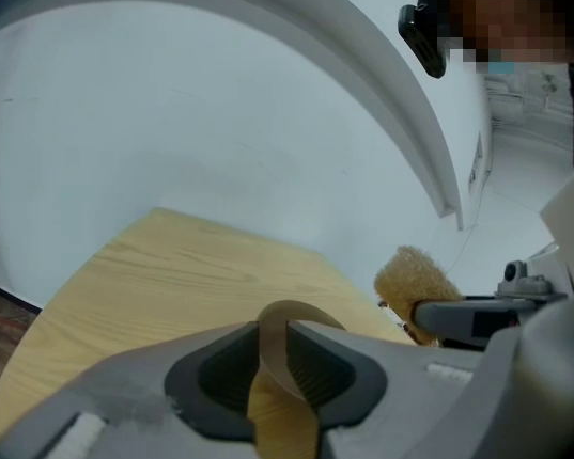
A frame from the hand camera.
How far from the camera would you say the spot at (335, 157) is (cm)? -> I'd say 51.8 centimetres.
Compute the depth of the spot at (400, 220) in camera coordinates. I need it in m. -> It's roughly 0.800 metres from the lens.
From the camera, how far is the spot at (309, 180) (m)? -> About 0.512 metres from the camera.
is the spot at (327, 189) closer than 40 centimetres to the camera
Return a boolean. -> False
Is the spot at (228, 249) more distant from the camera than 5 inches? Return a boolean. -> True
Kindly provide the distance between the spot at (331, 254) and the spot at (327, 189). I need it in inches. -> ~10.8 inches
